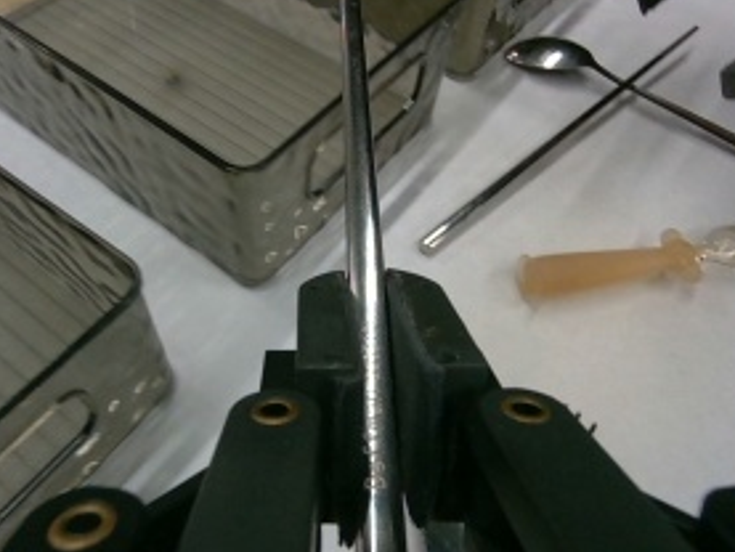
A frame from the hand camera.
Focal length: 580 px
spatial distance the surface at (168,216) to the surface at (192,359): 6.5 cm.
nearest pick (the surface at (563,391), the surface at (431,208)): The surface at (563,391).
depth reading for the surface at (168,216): 24.8 cm.
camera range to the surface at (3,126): 28.9 cm.
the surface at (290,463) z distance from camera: 6.2 cm.
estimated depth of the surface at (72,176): 27.6 cm.
